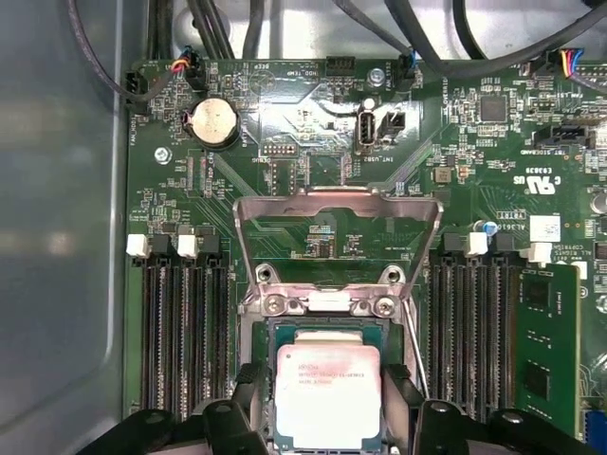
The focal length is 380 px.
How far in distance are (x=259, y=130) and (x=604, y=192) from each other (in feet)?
0.502

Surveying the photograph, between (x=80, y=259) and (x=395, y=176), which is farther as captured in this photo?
(x=395, y=176)

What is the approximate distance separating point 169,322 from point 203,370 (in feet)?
0.083

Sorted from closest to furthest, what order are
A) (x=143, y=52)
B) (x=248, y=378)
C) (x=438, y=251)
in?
(x=248, y=378) → (x=438, y=251) → (x=143, y=52)

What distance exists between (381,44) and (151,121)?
114 millimetres

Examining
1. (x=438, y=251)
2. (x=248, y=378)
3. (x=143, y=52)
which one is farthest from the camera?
(x=143, y=52)

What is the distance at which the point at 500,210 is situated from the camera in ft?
0.536

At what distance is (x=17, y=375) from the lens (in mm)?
109

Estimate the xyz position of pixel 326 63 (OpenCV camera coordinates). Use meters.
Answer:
(0.011, -0.074, 0.164)

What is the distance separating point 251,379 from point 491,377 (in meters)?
0.102

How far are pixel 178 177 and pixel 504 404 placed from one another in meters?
0.171

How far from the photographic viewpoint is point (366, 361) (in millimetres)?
155

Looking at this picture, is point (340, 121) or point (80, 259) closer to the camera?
point (80, 259)

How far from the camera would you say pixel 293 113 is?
0.167 m

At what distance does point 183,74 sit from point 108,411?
5.91 inches

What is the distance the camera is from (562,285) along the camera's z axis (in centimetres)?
13.3

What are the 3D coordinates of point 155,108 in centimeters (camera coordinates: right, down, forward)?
(-6.6, -5.5, 16.8)

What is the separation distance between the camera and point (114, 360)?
0.161 meters

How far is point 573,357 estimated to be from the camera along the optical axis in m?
0.128

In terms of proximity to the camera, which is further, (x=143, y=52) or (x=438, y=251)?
(x=143, y=52)

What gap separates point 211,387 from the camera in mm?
162

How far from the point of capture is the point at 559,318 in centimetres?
13.4

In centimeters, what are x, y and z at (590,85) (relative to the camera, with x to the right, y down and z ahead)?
(12.7, -6.4, 16.3)
